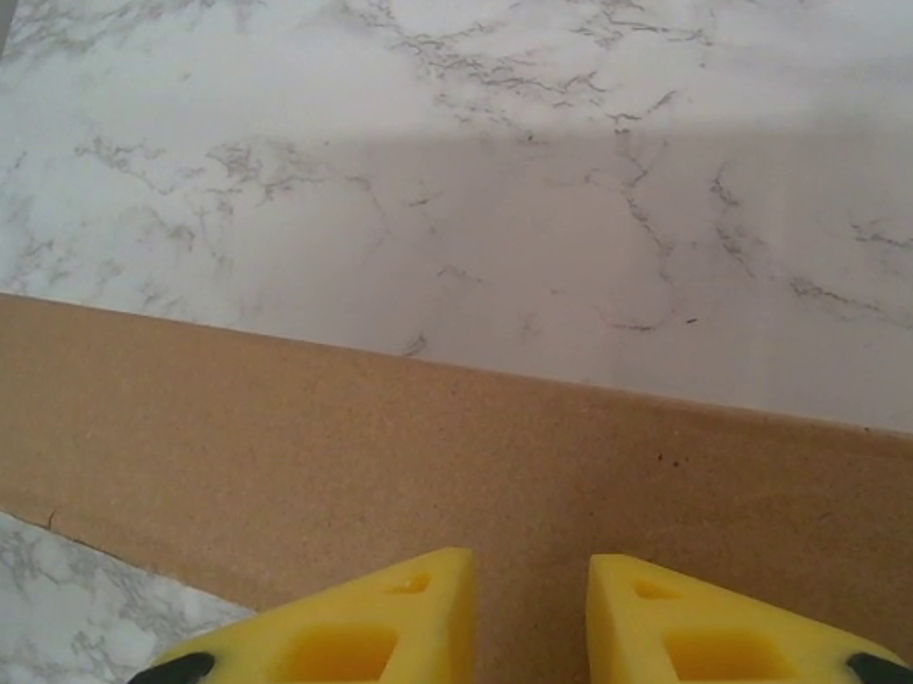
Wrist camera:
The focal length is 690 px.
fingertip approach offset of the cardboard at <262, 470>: 3.9 cm.
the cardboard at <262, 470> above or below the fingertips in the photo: Above.
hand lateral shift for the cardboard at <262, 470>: Left by 5.3 cm.
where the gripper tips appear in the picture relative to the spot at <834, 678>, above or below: Above.
